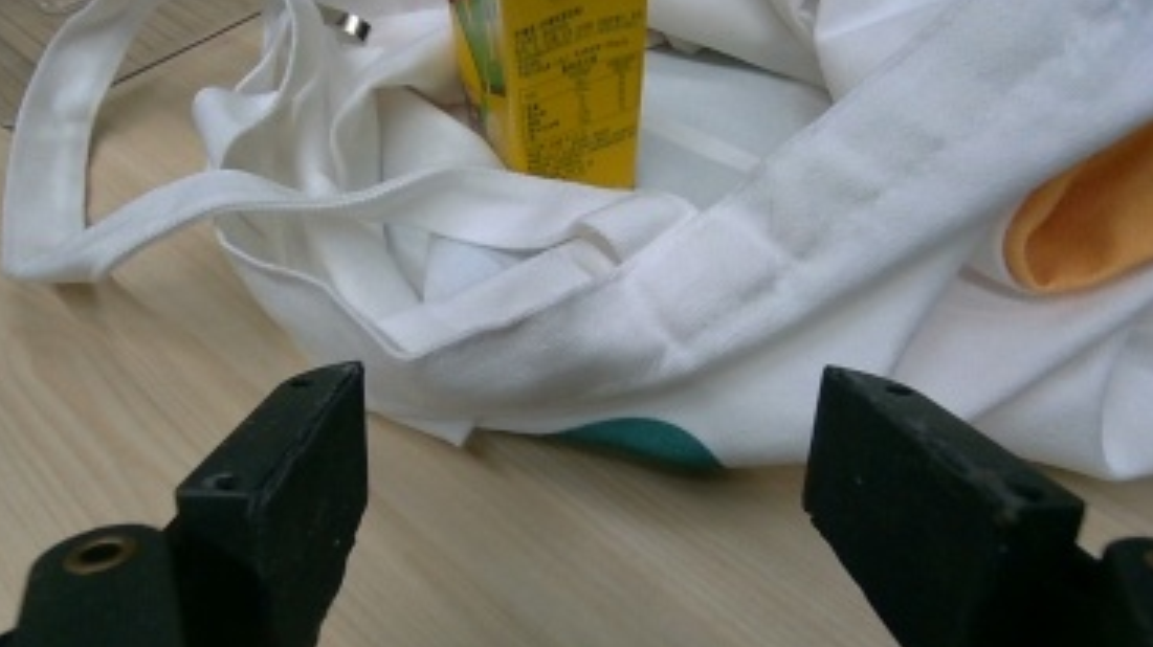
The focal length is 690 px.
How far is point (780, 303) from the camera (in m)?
0.16
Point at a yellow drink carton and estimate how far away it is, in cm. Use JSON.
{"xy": [551, 32], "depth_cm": 17.8}
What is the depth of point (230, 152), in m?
0.19
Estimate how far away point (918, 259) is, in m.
0.16
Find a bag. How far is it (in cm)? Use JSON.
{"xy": [611, 315], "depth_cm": 15.7}
